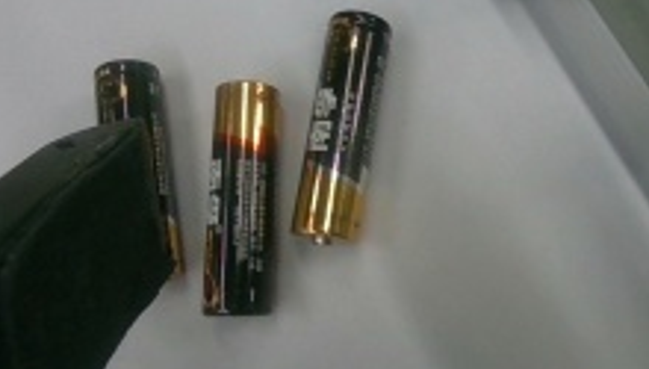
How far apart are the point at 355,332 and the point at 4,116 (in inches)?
3.97

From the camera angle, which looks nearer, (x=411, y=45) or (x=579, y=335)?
(x=579, y=335)

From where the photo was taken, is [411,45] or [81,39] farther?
[81,39]

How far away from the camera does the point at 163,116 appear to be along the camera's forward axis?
0.150m

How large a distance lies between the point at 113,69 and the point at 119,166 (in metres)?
0.068

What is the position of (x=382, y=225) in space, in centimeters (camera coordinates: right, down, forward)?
(1.3, 0.9, 13.9)

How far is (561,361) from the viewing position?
125 millimetres

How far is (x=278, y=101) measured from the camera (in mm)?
143

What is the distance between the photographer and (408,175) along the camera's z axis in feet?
0.458

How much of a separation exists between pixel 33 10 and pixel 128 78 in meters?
0.044

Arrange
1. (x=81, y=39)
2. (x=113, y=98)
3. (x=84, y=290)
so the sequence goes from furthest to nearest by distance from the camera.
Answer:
(x=81, y=39) > (x=113, y=98) > (x=84, y=290)

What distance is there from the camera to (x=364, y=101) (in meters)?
0.136

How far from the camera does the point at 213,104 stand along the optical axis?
15.4 centimetres

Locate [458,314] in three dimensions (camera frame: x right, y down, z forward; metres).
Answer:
(0.028, 0.027, 0.131)

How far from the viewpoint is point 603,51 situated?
13.5cm

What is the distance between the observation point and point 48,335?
0.071 m

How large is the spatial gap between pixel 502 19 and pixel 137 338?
10.7 cm

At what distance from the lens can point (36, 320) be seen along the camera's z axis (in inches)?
2.71

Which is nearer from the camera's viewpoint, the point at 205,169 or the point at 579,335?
the point at 579,335

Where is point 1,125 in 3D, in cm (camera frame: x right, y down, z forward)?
(-7.7, -1.5, 16.6)

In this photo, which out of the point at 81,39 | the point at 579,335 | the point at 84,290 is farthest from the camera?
the point at 81,39

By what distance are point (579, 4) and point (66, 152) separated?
0.110m

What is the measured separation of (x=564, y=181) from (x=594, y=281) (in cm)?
2.2
